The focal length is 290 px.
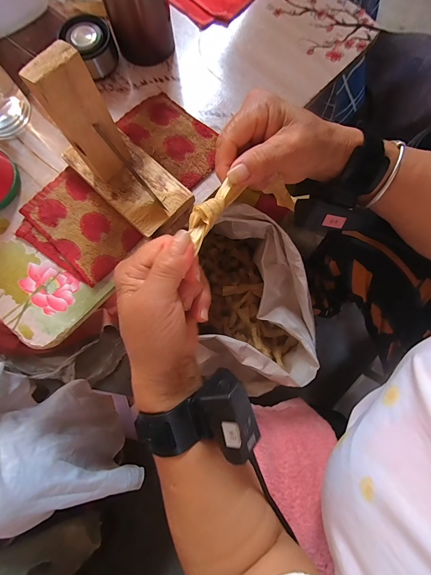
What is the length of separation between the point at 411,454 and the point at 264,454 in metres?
0.16

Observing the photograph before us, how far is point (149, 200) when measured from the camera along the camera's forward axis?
0.31 meters

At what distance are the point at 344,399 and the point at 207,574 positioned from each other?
1.915ft

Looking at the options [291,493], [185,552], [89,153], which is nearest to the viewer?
[185,552]

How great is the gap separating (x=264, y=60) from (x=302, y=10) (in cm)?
9.4

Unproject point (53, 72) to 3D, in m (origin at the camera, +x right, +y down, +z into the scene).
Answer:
(-0.119, -0.157, 0.210)

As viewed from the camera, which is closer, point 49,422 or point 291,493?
point 291,493

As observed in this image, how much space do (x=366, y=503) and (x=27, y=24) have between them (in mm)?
617

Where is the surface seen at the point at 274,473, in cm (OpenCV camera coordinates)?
(6.4, 20.3, 31.2)

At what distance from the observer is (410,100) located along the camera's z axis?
1.899 ft

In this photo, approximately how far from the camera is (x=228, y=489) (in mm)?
235

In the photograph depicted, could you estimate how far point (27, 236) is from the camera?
33.2 cm

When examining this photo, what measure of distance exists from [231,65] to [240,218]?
0.19 meters

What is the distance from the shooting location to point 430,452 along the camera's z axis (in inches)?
7.45

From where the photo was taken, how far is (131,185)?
31.9cm

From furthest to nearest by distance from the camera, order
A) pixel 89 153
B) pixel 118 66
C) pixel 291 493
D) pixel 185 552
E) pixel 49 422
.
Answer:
pixel 49 422 → pixel 118 66 → pixel 291 493 → pixel 89 153 → pixel 185 552

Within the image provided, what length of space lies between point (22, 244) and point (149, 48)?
0.29 meters

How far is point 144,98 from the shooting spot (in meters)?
0.36

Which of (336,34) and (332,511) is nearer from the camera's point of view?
(332,511)

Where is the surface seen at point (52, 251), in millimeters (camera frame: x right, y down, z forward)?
(-185, -41, 328)

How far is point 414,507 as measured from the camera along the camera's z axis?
17.4cm

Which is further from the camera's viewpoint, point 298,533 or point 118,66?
point 118,66

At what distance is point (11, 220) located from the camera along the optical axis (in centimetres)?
33.8
